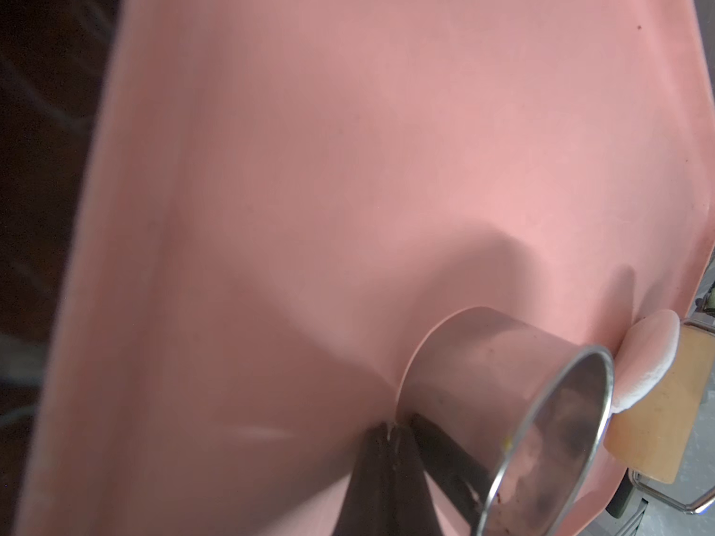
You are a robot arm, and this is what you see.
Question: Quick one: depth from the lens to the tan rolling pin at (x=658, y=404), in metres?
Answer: I'd estimate 0.191 metres.

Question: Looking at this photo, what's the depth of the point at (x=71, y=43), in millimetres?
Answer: It's about 45 millimetres away.

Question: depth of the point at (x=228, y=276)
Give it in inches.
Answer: 2.5 inches or so.

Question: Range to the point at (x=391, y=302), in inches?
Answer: Somewhere near 3.3 inches.

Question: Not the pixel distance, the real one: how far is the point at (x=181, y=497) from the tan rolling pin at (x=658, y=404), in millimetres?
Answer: Around 266 millimetres.

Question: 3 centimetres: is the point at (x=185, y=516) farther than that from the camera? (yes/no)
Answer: yes

